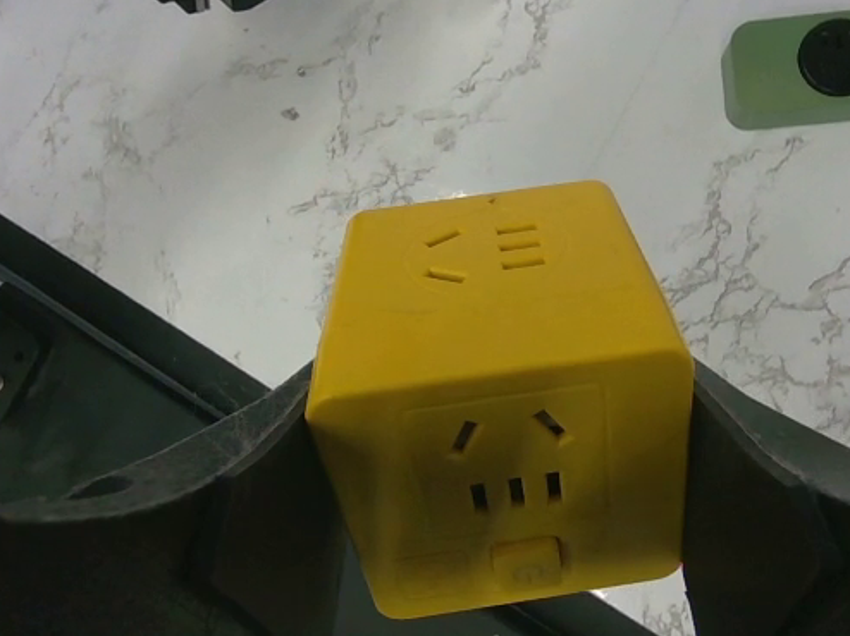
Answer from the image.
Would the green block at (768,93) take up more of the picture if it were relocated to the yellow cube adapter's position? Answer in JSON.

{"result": "yes"}

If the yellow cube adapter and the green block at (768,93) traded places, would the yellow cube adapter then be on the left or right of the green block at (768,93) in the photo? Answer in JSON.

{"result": "right"}

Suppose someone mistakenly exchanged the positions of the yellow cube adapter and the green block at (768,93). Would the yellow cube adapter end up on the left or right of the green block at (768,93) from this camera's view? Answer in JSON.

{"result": "right"}

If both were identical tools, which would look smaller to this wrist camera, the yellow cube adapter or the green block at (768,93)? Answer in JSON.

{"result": "the green block"}

